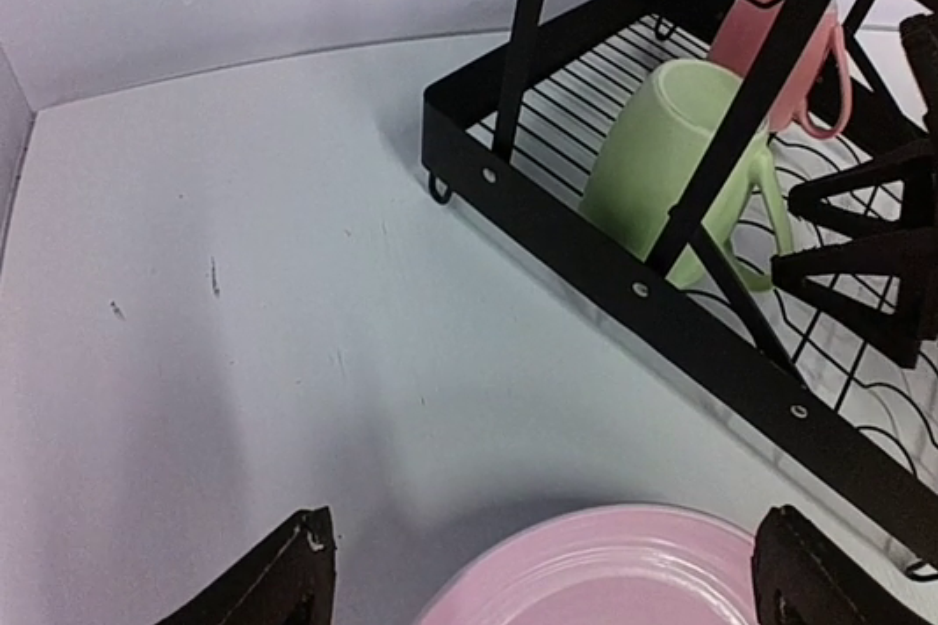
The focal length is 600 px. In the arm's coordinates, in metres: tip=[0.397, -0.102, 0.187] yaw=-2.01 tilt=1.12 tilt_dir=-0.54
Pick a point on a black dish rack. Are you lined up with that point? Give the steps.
Black dish rack: pixel (907, 445)
Where the gripper would land if lowered vertically: (474, 597)
Error right in the picture ≈ 0.265 m
Error up in the picture ≈ 0.076 m
Picture right, in the arm's axes = (cos(yaw), sin(yaw)) = (cos(-2.01), sin(-2.01)) = (-0.425, -0.905)
Picture up, in the arm's axes = (-sin(yaw), cos(yaw)) = (0.905, -0.425)
Move = error right × picture right + error up × picture up = 0.265 × (-0.425, -0.905) + 0.076 × (0.905, -0.425) = (-0.044, -0.272) m
Goal = tip + move = (0.397, -0.102) + (-0.044, -0.272) = (0.353, -0.374) m
Length of the move = √((-0.044)² + (-0.272)²) = 0.276 m
Lined up (within 0.02 m)? 0.276 ≥ 0.02, so no
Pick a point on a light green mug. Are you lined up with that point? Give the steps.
Light green mug: pixel (661, 136)
Where the gripper would land if lowered vertically: (474, 597)
Error right in the picture ≈ 0.064 m
Error up in the picture ≈ 0.177 m
Picture right, in the arm's axes = (cos(yaw), sin(yaw)) = (cos(-2.01), sin(-2.01)) = (-0.425, -0.905)
Picture up, in the arm's axes = (-sin(yaw), cos(yaw)) = (0.905, -0.425)
Move = error right × picture right + error up × picture up = 0.064 × (-0.425, -0.905) + 0.177 × (0.905, -0.425) = (0.133, -0.133) m
Goal = tip + move = (0.397, -0.102) + (0.133, -0.133) = (0.530, -0.235) m
Length of the move = √(0.133² + (-0.133)²) = 0.188 m
Lined up (within 0.02 m)? 0.188 ≥ 0.02, so no
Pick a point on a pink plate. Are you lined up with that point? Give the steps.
Pink plate: pixel (622, 589)
Where the gripper would land if lowered vertically: (474, 597)
Error right in the picture ≈ 0.065 m
Error up in the picture ≈ 0.006 m
Picture right, in the arm's axes = (cos(yaw), sin(yaw)) = (cos(-2.01), sin(-2.01)) = (-0.425, -0.905)
Picture up, in the arm's axes = (-sin(yaw), cos(yaw)) = (0.905, -0.425)
Move = error right × picture right + error up × picture up = 0.065 × (-0.425, -0.905) + 0.006 × (0.905, -0.425) = (-0.022, -0.061) m
Goal = tip + move = (0.397, -0.102) + (-0.022, -0.061) = (0.375, -0.163) m
Length of the move = √((-0.022)² + (-0.061)²) = 0.065 m
Lined up (within 0.02 m)? 0.065 ≥ 0.02, so no
